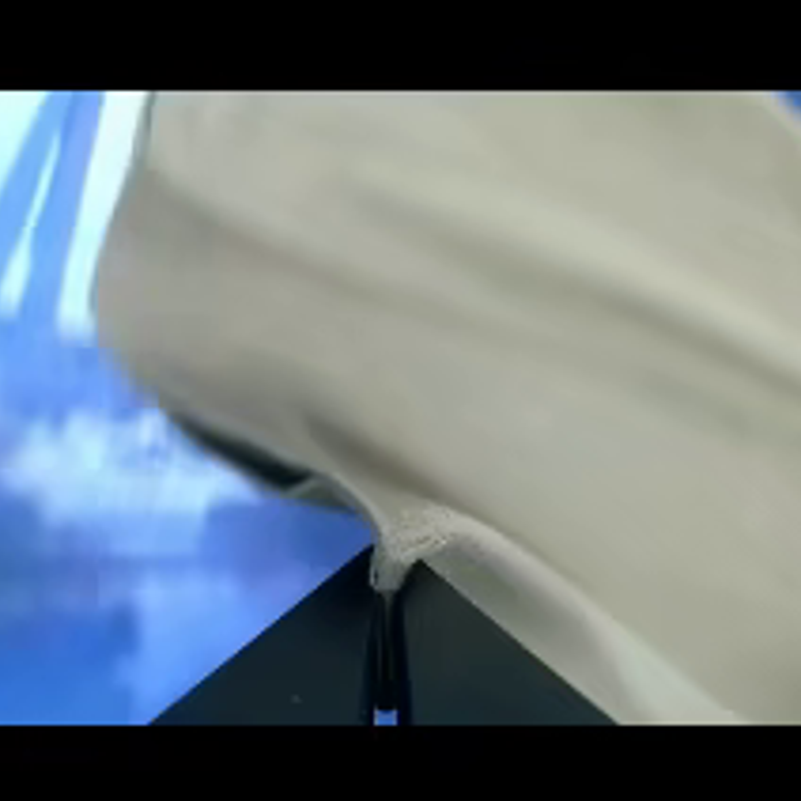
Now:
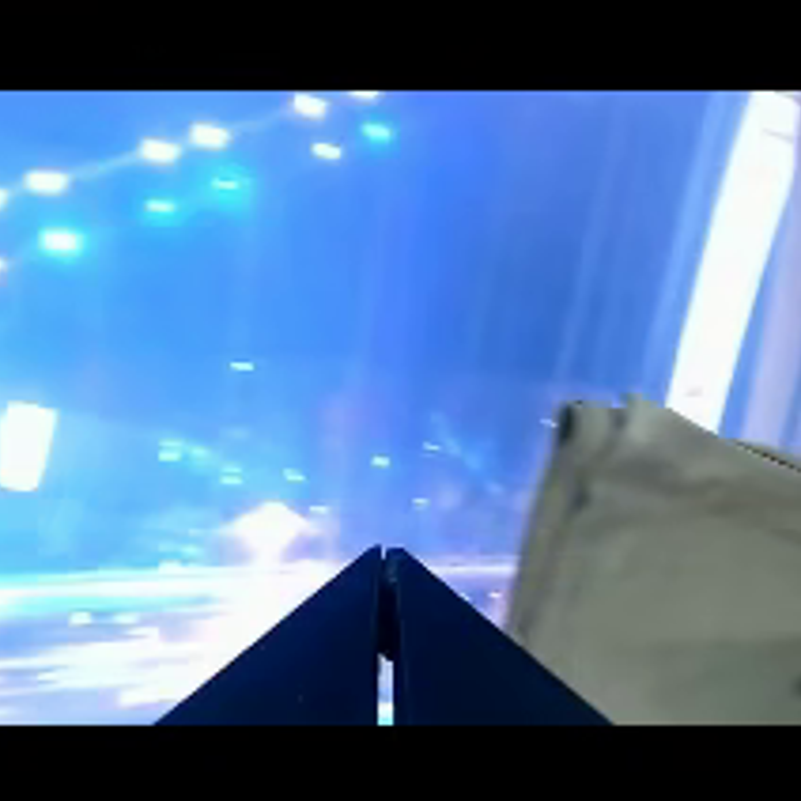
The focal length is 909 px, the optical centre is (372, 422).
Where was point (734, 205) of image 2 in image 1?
out of view
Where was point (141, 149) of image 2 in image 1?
out of view
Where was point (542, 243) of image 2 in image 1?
out of view
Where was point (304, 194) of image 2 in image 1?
out of view
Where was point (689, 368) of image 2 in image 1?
out of view
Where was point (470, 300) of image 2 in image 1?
out of view
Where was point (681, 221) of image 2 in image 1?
out of view
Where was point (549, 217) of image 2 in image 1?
out of view
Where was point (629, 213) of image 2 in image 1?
out of view
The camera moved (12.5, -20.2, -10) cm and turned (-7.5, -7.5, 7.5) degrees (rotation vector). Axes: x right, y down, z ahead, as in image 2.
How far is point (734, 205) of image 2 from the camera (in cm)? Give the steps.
In image 1: out of view, so can't triangulate
Depth by eye ≈ 44.5 cm
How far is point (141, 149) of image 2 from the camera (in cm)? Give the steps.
In image 1: out of view, so can't triangulate
Depth by eye ≈ 33.9 cm
